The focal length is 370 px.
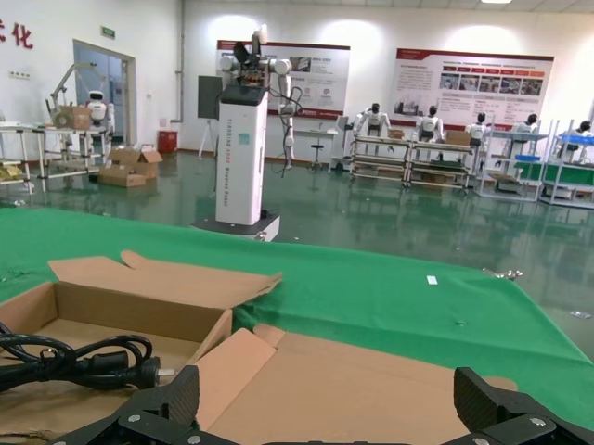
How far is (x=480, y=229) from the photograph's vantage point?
3990 mm

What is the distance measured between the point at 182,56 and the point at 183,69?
230 mm

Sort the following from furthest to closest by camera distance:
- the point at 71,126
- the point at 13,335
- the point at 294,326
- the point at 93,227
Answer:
the point at 71,126
the point at 93,227
the point at 294,326
the point at 13,335

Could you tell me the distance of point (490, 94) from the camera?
5912 millimetres

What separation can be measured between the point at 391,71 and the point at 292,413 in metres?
6.561

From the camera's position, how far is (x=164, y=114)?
6.710m

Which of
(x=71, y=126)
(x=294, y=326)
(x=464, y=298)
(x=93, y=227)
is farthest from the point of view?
(x=71, y=126)

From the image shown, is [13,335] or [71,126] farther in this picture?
[71,126]

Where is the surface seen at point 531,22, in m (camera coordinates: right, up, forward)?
(3.626, 3.156, 5.608)

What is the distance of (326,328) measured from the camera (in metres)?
0.516

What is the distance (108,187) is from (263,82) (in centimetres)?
289.1

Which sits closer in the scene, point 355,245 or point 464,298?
point 464,298

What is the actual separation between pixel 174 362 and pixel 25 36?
5.723 m

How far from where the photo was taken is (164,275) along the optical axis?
0.621 metres

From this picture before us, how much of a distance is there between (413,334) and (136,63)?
6750 mm

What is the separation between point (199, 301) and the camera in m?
0.479

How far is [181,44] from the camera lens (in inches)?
259.83

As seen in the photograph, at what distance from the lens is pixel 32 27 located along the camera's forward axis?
4507mm

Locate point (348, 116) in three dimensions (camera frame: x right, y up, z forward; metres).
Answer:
(0.860, 1.885, 6.319)

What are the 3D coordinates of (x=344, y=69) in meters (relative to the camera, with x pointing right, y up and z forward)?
(0.778, 2.631, 6.156)

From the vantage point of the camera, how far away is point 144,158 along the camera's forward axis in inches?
195.25

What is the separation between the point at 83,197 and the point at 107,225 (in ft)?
12.219

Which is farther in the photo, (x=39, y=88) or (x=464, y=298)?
(x=39, y=88)
